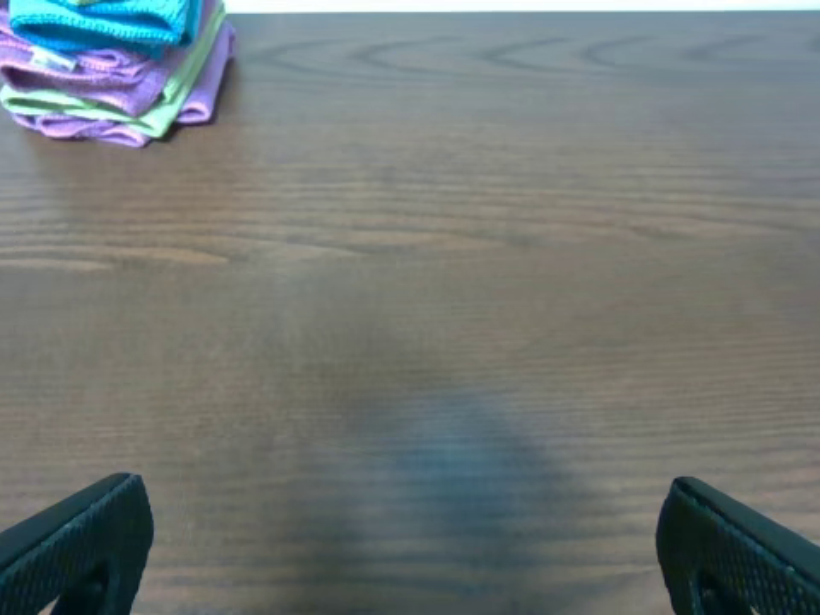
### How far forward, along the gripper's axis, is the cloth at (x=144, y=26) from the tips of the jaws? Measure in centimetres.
28.7 centimetres.

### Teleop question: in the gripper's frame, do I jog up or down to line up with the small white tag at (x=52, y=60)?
Up.

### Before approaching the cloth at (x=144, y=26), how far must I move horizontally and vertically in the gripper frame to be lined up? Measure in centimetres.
Left: 14.8 centimetres, up: 7.9 centimetres.

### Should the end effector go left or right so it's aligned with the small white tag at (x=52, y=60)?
Left.

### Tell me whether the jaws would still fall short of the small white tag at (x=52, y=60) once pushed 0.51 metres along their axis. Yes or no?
No.

